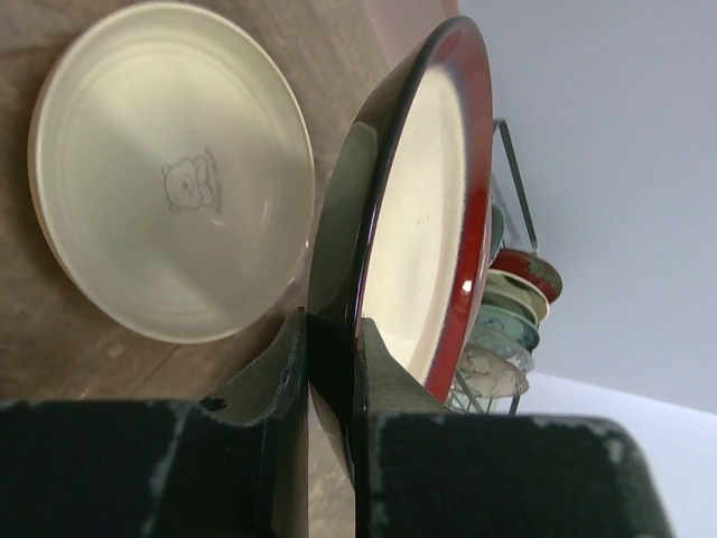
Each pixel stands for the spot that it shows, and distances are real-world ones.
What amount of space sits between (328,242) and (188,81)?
0.22m

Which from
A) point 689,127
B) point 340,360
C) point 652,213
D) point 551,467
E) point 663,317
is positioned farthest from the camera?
point 663,317

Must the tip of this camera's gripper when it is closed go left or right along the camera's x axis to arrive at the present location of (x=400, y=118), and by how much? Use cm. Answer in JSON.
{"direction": "right", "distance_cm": 1.8}

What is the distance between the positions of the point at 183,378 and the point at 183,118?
7.02 inches

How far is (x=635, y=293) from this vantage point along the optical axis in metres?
0.64

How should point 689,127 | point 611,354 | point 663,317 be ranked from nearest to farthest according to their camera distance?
1. point 689,127
2. point 663,317
3. point 611,354

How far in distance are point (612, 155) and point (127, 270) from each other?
0.48 metres

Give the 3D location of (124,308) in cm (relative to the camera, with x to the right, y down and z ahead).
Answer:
(-12.9, 2.1, 24.3)

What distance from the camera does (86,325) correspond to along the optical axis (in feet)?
0.84

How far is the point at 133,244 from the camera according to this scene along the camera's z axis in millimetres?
263

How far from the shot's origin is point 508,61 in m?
0.43

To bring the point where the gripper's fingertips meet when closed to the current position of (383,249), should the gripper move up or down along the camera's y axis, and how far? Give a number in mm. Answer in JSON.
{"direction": "up", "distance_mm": 28}

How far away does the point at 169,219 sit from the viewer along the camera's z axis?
279mm

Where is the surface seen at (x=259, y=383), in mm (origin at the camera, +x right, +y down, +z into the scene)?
(-19, 22, 86)

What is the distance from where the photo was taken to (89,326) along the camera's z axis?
0.26 m

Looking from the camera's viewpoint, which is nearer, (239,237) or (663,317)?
(239,237)

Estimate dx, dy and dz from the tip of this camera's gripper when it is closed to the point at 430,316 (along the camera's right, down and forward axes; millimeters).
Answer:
(51, 10, 119)

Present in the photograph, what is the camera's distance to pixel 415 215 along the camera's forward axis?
0.740ft

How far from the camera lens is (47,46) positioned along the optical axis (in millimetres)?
224

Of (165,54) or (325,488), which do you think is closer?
(165,54)

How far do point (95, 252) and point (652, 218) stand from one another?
570 millimetres

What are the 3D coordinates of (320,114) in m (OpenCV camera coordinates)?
(-0.033, -0.144, 0.402)

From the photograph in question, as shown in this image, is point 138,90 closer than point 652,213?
Yes

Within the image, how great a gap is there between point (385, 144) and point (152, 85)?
0.687 ft

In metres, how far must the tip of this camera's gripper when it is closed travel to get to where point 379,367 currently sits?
0.05

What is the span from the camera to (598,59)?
393mm

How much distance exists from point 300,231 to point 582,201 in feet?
1.24
